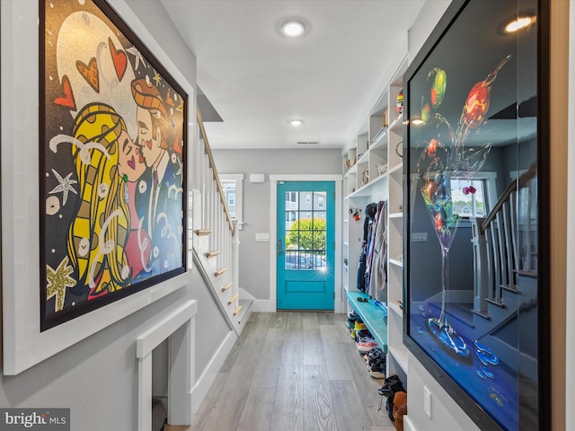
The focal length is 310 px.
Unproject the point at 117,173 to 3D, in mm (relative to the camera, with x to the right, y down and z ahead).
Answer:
(-645, -158, 1184)

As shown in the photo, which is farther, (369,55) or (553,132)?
(369,55)

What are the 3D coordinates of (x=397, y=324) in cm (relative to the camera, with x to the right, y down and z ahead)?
(83, 82, 236)

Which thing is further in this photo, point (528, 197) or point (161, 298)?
point (161, 298)

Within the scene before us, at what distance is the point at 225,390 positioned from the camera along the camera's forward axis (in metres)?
2.51

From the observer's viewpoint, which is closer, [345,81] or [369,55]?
[369,55]

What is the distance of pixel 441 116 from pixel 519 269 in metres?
0.70

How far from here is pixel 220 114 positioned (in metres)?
3.34

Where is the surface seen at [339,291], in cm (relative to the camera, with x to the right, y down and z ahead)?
(80, 117, 483)

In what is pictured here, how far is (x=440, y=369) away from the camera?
1.26 m

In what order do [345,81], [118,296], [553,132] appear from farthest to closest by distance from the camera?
[345,81], [118,296], [553,132]

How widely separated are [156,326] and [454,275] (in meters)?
1.38

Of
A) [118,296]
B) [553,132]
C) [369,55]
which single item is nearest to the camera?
[553,132]

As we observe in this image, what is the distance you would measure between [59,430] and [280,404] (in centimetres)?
167

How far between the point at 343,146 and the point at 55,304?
434 centimetres

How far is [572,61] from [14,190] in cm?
133

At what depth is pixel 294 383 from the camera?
2.59m

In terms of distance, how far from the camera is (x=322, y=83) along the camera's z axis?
8.38 feet

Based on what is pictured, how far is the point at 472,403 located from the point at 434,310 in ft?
1.21

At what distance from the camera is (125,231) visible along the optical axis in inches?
48.8

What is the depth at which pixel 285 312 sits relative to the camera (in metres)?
4.77

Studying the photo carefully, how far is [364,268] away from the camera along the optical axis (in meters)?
3.54

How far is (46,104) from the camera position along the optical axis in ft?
2.76
